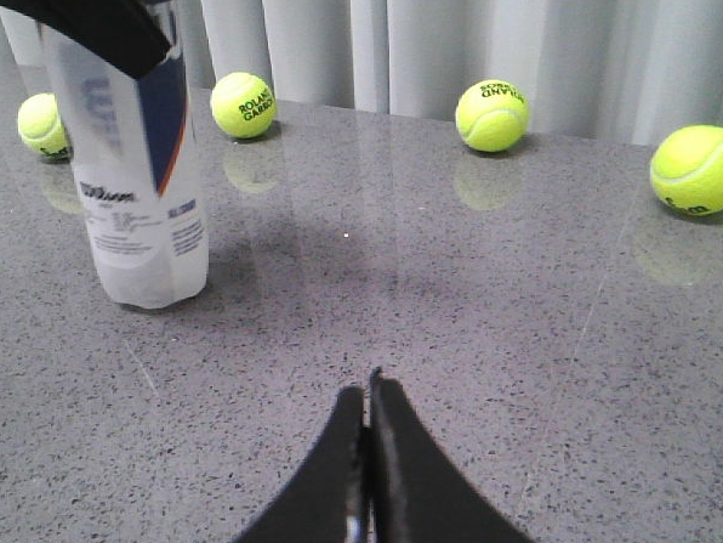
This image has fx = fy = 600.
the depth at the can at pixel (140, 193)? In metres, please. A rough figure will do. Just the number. 0.33
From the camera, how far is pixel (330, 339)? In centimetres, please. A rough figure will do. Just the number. 37
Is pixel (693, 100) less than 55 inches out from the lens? yes
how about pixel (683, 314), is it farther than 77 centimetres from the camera no
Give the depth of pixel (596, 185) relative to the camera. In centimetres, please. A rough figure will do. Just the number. 52
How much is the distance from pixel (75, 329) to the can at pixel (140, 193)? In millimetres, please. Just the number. 119
